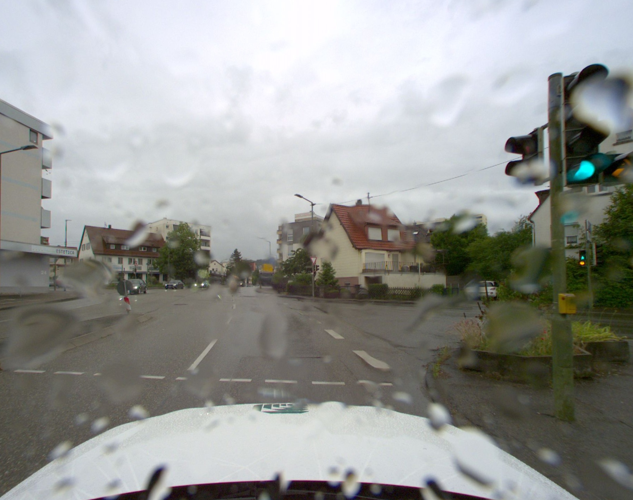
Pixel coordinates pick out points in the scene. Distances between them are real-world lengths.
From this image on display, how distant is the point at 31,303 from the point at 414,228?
51706 millimetres

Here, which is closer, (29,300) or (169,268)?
(29,300)

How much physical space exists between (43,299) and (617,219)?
33.9 metres

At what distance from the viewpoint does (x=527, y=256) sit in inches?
1084

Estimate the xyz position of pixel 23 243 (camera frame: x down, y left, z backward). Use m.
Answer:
(-0.59, 23.25, -24.14)

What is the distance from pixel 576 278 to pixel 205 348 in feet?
66.6

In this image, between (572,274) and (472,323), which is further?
(572,274)

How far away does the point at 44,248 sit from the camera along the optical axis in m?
25.9

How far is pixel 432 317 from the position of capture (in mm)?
13635

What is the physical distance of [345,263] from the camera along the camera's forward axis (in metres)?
32.9

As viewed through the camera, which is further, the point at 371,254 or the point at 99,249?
the point at 99,249

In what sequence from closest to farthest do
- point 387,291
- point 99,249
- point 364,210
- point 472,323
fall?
point 472,323
point 387,291
point 364,210
point 99,249

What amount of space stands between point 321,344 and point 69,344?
18.6 ft

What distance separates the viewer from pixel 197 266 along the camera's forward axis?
73394 millimetres

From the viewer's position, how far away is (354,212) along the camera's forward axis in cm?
3523

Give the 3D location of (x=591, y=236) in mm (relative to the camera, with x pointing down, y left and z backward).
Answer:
(-630, -15538, -21546)

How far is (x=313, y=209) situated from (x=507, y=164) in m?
26.7

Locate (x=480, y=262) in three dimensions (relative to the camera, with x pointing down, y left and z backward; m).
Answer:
(1.16, -13.88, -31.11)

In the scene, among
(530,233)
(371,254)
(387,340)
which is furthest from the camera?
(371,254)

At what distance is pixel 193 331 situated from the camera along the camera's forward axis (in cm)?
949

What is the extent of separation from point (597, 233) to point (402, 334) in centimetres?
1640

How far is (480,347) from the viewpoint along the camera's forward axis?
5498mm

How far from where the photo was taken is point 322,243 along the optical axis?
36.4m
